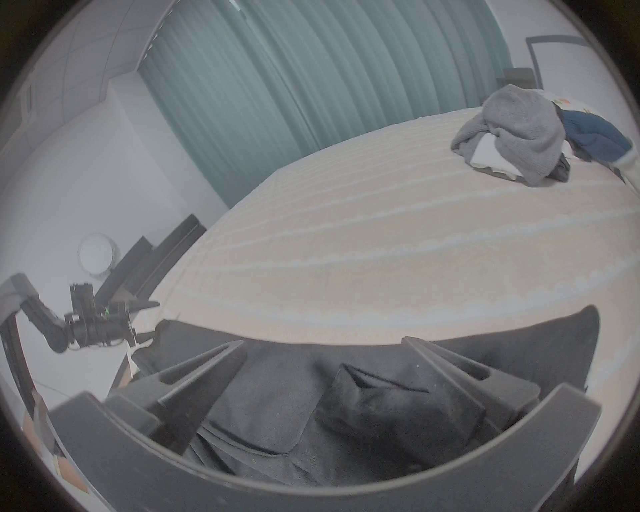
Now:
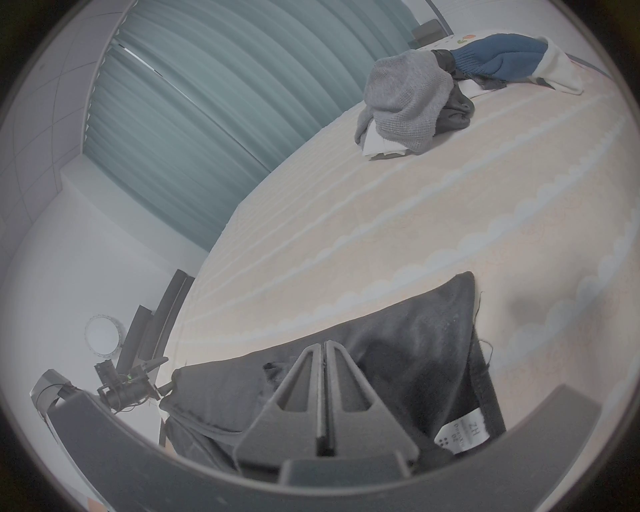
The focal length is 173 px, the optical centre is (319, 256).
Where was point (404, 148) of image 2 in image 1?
[518, 174]
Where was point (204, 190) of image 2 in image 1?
[245, 144]
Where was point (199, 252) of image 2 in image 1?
[219, 204]
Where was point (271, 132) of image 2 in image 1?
[335, 110]
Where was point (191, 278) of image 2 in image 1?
[203, 227]
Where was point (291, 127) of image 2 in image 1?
[357, 112]
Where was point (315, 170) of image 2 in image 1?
[395, 158]
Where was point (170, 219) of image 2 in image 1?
[201, 163]
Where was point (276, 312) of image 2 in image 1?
[354, 297]
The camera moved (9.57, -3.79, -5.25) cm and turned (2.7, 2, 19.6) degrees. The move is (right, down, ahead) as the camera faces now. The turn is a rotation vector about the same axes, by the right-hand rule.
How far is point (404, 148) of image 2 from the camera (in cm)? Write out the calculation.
Match in image 1: (518, 174)
Lens distortion: too large to triangulate
Estimated depth ≈ 20.1 cm
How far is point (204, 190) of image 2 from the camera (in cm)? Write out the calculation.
Match in image 1: (245, 144)
Lens distortion: too large to triangulate
Estimated depth ≈ 154.3 cm
